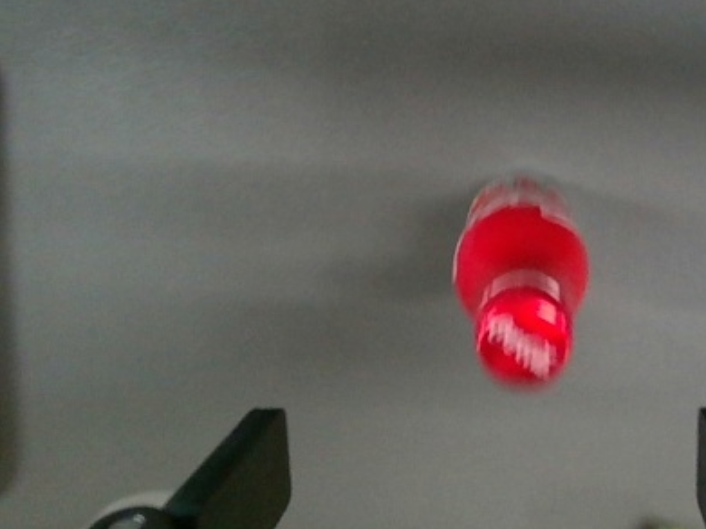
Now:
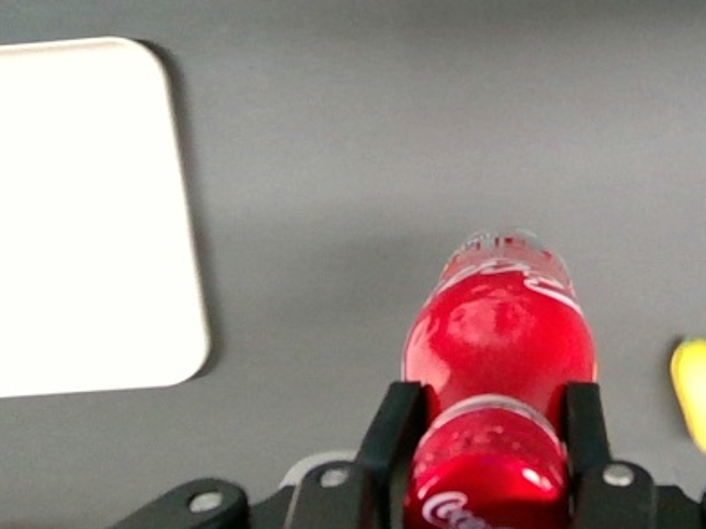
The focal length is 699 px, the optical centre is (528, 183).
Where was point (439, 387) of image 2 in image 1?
moved
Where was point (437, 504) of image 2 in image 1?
moved
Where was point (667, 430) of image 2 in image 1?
out of view
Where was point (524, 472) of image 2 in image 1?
moved
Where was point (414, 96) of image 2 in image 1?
[328, 158]
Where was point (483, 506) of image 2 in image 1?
moved
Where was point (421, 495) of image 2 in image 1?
moved
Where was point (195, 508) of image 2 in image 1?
on the gripper
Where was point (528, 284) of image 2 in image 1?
moved
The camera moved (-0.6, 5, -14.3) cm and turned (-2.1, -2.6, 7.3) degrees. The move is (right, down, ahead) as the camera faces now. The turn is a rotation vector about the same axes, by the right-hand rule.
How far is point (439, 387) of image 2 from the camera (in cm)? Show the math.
Same point in image 1: it moved, so can't triangulate
Estimated depth ≈ 14.6 cm
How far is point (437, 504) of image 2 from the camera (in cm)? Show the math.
Same point in image 1: it moved, so can't triangulate
Estimated depth ≈ 11.3 cm
